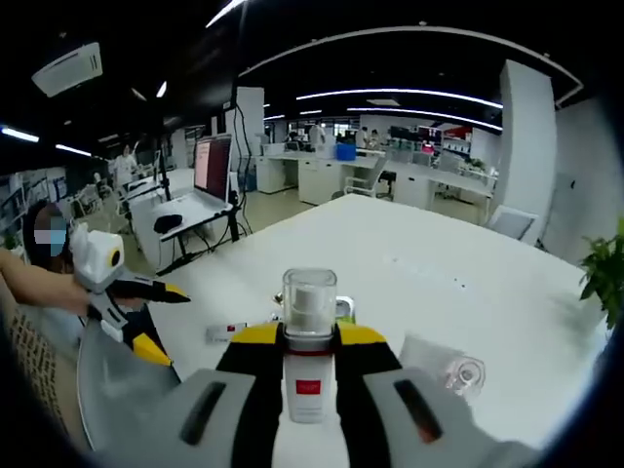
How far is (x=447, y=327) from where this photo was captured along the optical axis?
1.088ft

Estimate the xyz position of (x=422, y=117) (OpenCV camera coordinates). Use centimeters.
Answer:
(299.9, -307.9, 424.3)

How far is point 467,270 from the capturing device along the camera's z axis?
495mm

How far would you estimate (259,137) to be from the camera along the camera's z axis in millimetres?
3684

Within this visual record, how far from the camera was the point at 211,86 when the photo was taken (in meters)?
0.404

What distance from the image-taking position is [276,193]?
3916 mm

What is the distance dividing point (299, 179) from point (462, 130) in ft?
15.149

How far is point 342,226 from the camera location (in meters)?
0.797

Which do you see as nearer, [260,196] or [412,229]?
[412,229]

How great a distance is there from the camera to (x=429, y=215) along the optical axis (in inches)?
35.51

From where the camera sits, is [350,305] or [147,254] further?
[147,254]

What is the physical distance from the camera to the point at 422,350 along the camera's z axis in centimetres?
13.9

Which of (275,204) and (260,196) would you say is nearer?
(275,204)

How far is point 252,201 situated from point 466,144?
206.28 inches

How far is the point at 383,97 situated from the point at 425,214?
16.311 feet

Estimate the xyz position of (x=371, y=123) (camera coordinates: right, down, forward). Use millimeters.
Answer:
(1720, -3057, 4969)

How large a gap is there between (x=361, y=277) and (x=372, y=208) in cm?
57.5

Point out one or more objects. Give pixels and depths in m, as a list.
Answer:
- white bottle (308, 363): 0.098 m
